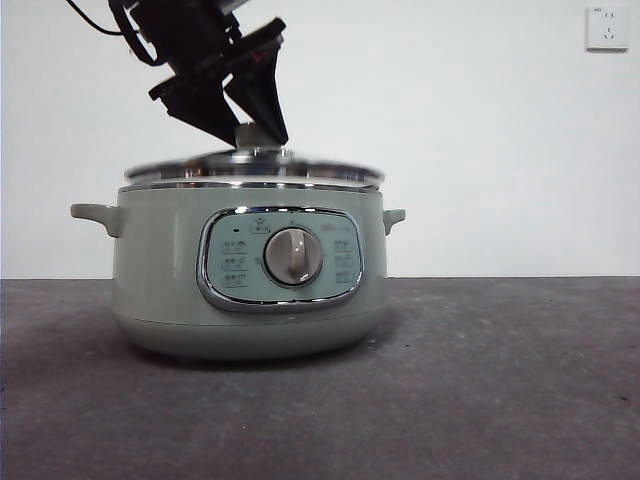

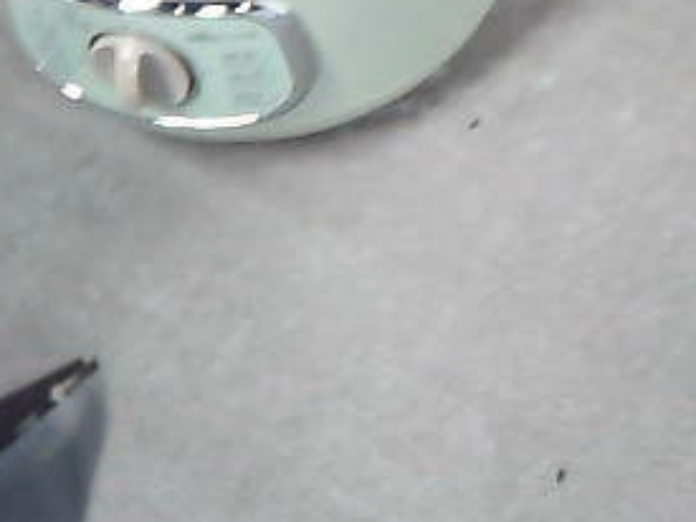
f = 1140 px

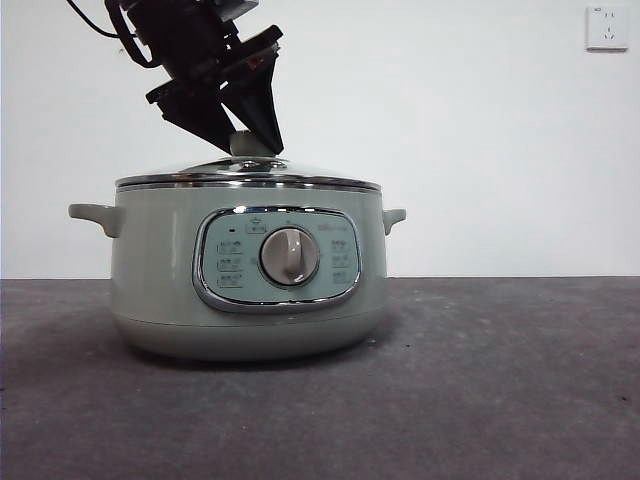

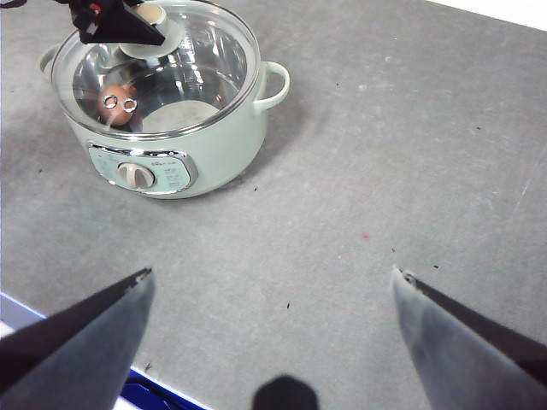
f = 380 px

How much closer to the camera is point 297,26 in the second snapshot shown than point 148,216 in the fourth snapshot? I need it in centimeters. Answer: 7.0 centimetres.
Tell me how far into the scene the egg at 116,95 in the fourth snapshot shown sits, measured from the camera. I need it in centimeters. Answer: About 49.6 centimetres.
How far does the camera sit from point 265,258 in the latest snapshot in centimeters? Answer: About 46.9 centimetres.
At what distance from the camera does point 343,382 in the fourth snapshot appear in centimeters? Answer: About 40.1 centimetres.
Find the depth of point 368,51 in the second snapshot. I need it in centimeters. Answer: About 45.7 centimetres.
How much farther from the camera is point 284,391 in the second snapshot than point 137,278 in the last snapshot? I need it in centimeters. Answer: 35.4 centimetres.
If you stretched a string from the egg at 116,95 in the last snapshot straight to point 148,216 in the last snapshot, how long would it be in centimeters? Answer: About 16.1 centimetres.
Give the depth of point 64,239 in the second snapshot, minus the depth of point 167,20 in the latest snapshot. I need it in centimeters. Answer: 8.3 centimetres.
